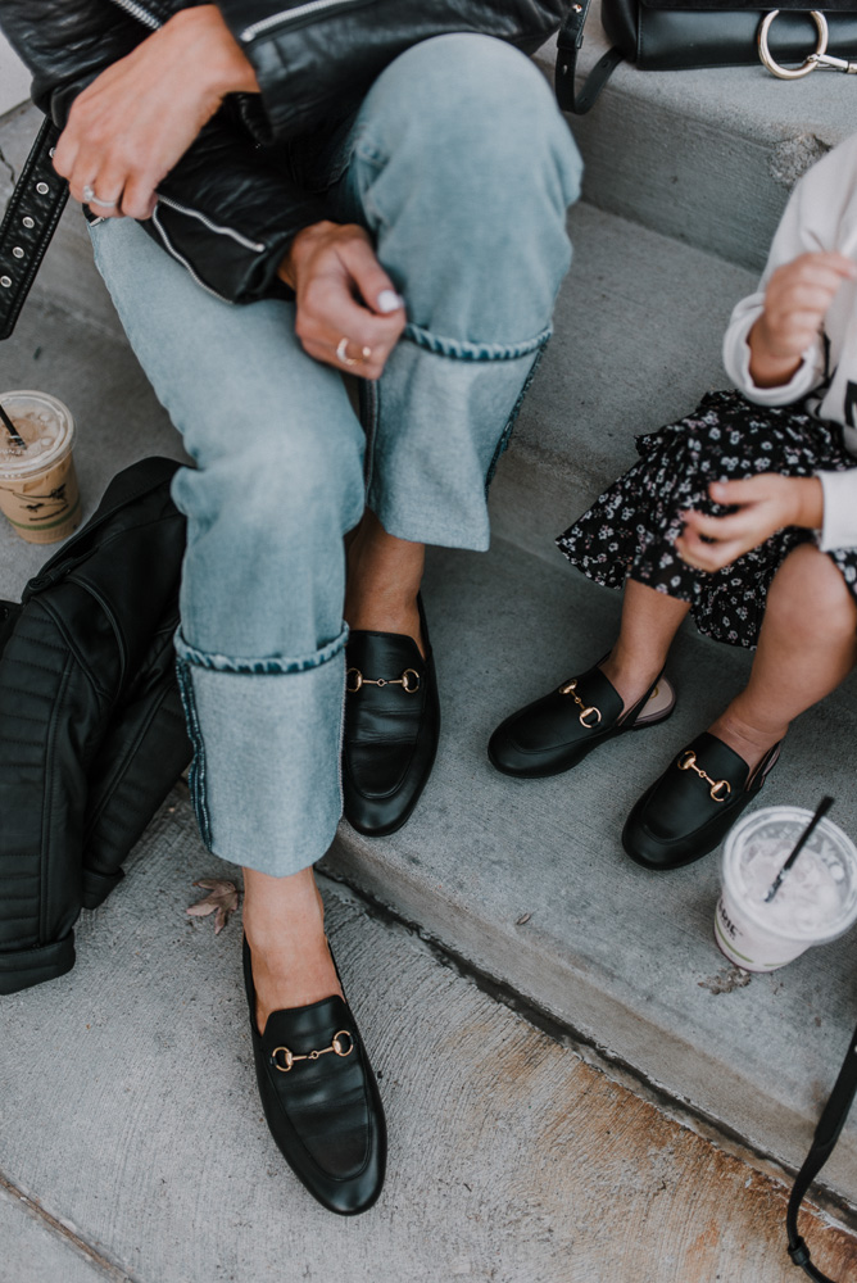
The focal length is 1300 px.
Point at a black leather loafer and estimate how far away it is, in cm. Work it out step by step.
Location: (321, 1100)
Edges: (244, 941), (359, 1210)
Span in pixels = √((359 - 244)² + (1210 - 941)²) = 293 px
True span ≈ 22.3 cm
Depth = focal length × true span / span in pixels = 1300 × 22.3 / 293 = 98.9 cm
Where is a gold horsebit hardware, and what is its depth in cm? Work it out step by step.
Location: (336, 1046)
Edges: (273, 1061), (353, 1041)
Span in pixels = √((353 - 273)² + (1061 - 1041)²) = 82 px
True span ≈ 6.3 cm
Depth = focal length × true span / span in pixels = 1300 × 6.3 / 82 = 99.9 cm
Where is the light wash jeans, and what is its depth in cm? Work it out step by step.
Location: (304, 439)
Edges: (202, 830), (484, 41)
Span in pixels = √((484 - 202)² + (830 - 41)²) = 838 px
True span ≈ 55.8 cm
Depth = focal length × true span / span in pixels = 1300 × 55.8 / 838 = 86.6 cm
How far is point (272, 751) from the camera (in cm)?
89.1
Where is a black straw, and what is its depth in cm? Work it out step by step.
Location: (798, 847)
Edges: (765, 902), (829, 798)
Span in pixels = √((829 - 765)² + (902 - 798)²) = 122 px
True span ≈ 8.2 cm
Depth = focal length × true span / span in pixels = 1300 × 8.2 / 122 = 87.4 cm
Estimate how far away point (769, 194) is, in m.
1.199
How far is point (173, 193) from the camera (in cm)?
88.6
